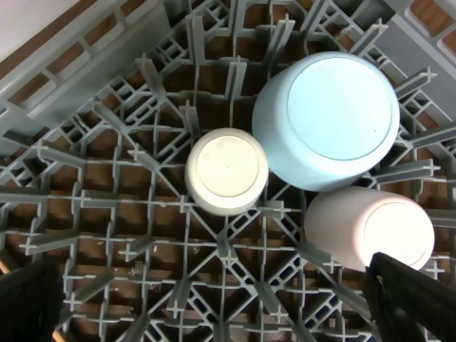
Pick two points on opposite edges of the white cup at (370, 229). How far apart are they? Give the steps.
Actual size ≈ 10.0 cm
Edge pixels: (305, 229), (432, 229)
Size in the image = 432 − 305 = 127 px
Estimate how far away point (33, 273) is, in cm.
8.2
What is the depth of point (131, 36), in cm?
29.1
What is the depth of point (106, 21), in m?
0.272
